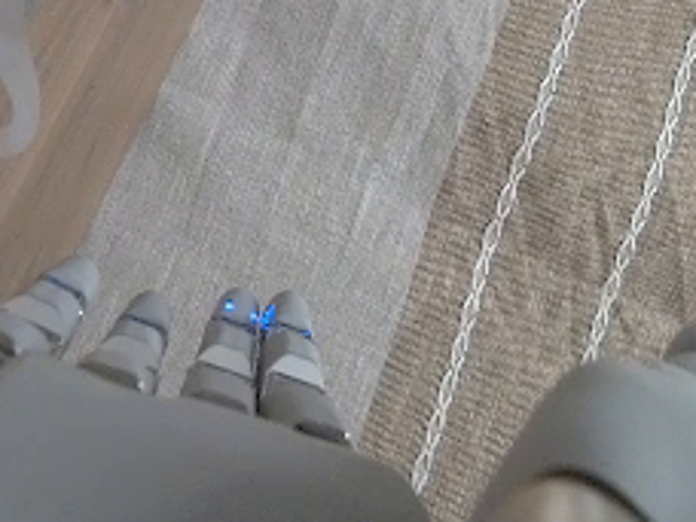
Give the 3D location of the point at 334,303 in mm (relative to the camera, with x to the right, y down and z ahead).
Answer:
(-12, 31, 534)

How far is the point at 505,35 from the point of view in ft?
1.850

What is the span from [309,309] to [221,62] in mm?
194

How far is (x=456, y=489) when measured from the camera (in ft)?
1.778

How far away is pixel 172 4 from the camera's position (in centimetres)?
44.6

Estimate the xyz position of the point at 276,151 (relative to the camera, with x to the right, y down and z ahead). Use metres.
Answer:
(-0.058, -0.081, 0.533)

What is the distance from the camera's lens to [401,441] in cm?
53.7

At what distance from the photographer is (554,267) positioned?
0.565 metres

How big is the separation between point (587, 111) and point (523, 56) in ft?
0.223

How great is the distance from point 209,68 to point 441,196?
0.683 feet

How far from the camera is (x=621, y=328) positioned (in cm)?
57.2

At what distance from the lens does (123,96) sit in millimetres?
432

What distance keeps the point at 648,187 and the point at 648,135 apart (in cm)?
4.1

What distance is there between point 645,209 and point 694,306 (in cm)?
8.7

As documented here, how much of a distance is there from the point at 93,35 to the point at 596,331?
17.21 inches

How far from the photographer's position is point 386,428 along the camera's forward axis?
1.756 ft

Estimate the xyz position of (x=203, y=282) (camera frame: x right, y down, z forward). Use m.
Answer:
(-0.112, 0.015, 0.517)

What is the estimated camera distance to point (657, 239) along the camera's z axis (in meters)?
0.571
